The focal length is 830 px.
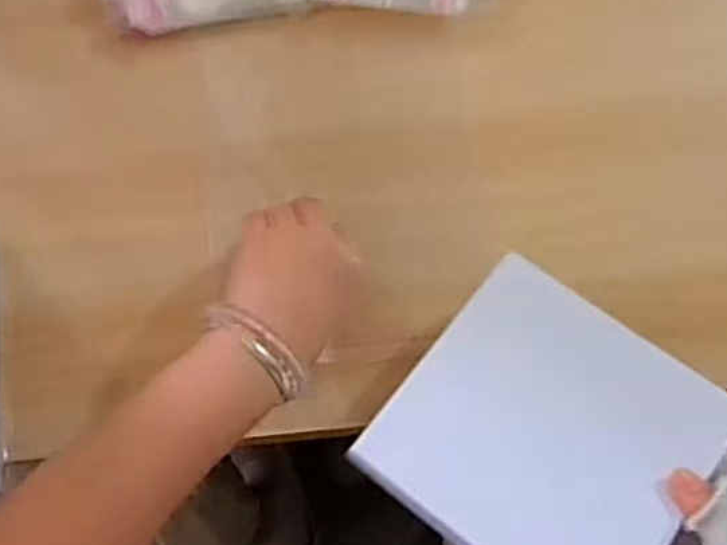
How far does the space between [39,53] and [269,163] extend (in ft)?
0.563

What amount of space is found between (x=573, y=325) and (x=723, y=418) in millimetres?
87

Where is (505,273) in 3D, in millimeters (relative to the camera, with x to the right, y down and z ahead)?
(78, 0, 468)

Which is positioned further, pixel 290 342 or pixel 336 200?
pixel 336 200

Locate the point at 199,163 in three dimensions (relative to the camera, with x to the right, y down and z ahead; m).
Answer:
(-0.105, -0.070, 0.517)

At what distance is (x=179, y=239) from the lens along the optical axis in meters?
0.507

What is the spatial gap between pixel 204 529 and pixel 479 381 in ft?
0.918

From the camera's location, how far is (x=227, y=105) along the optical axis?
0.529m

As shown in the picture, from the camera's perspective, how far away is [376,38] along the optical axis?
1.843 ft

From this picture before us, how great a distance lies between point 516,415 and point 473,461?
0.034m

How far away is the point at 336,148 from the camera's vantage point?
1.801 ft

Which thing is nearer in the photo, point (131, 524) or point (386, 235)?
point (131, 524)

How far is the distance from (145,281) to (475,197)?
225mm

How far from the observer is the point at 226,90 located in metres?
0.530

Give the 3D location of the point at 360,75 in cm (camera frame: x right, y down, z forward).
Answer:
(-0.3, -13.2, 55.6)

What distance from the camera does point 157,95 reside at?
52.6 centimetres

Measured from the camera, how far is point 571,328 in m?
0.462

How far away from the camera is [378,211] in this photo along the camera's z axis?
55.0cm

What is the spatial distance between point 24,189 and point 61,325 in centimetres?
8.9

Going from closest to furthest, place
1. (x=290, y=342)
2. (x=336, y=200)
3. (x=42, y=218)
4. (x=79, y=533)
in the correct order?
(x=79, y=533) → (x=290, y=342) → (x=42, y=218) → (x=336, y=200)

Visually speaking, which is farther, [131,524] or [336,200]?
[336,200]

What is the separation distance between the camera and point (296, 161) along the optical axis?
54.1 centimetres

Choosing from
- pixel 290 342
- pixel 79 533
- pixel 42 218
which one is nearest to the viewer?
pixel 79 533
